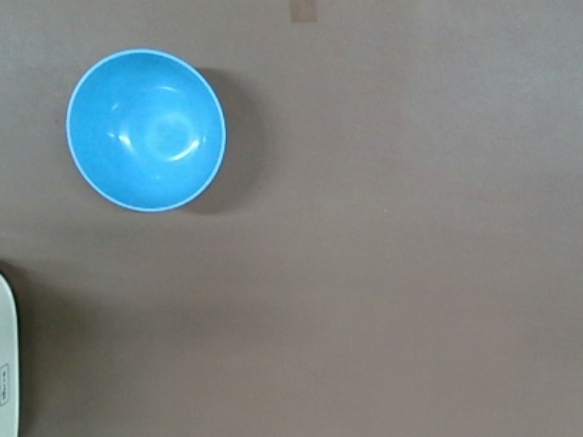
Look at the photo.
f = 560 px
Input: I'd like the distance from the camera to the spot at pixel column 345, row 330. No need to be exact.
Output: 549 mm
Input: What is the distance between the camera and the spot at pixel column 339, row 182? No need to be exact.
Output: 527 mm
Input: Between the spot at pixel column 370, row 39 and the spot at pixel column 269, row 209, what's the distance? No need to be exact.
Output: 182 mm
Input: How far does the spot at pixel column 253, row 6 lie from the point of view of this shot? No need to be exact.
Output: 510 mm
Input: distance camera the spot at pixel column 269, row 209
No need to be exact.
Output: 537 mm
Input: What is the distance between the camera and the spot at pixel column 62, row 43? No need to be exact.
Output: 529 mm
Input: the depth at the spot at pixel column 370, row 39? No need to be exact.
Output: 505 mm
